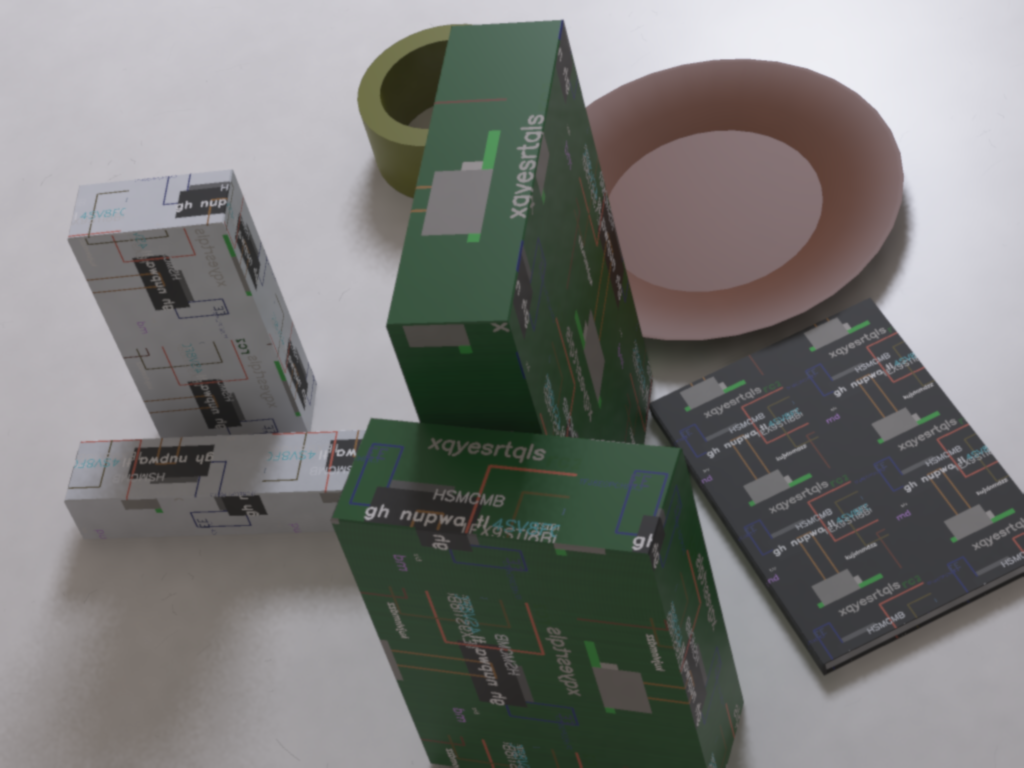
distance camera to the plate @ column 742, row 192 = 1.56 m
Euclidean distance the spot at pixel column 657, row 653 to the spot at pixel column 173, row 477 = 0.36 m
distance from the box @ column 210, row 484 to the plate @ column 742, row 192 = 0.35 m
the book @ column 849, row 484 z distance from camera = 1.40 m
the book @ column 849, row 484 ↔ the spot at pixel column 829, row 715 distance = 0.14 m
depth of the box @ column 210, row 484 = 1.46 m
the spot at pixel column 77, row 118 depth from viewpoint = 1.73 m
